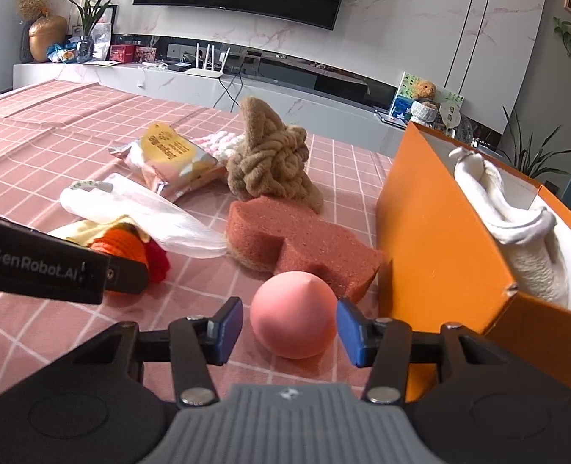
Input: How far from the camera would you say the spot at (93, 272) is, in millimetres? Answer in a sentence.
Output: The range from the camera to the spot at (93, 272) is 108 mm.
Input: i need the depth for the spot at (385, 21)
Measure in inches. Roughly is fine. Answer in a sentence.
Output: Along the camera's viewing axis, the spot at (385, 21) is 54 in out.
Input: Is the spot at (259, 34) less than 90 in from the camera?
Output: yes
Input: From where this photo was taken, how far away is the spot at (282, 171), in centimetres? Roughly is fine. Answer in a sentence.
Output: The z-distance from the camera to the spot at (282, 171) is 28 cm.
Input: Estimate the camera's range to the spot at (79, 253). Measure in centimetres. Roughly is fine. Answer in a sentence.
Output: The spot at (79, 253) appears at a camera distance of 10 cm.
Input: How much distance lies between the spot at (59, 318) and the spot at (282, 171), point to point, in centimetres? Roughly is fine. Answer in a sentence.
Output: The straight-line distance between the spot at (59, 318) and the spot at (282, 171) is 22 cm.
